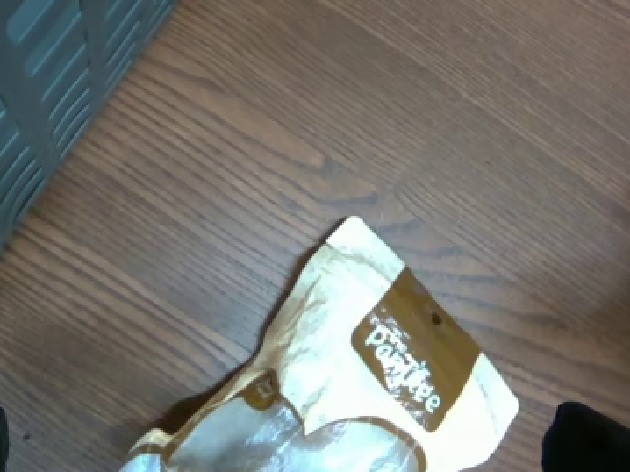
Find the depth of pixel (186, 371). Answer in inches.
about 12.2 inches
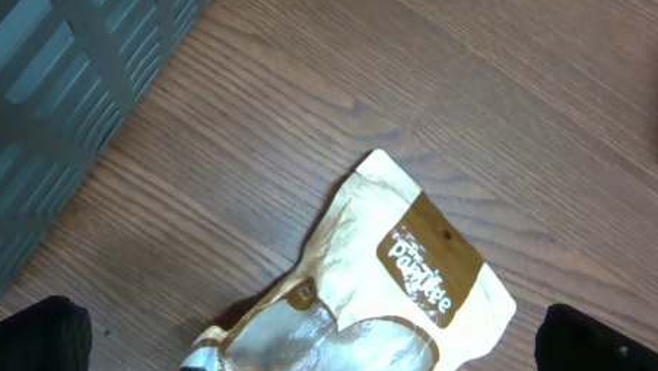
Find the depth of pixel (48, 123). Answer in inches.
about 6.3 inches
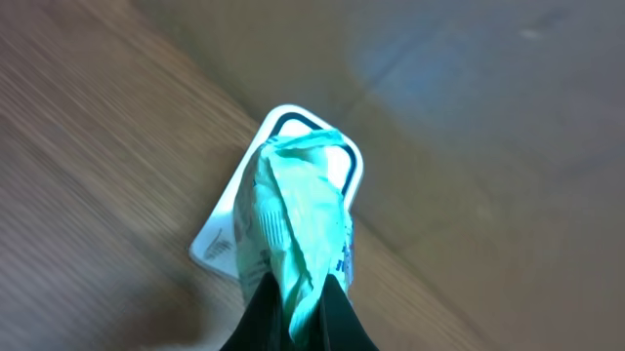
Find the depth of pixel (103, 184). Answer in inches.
about 9.0 inches
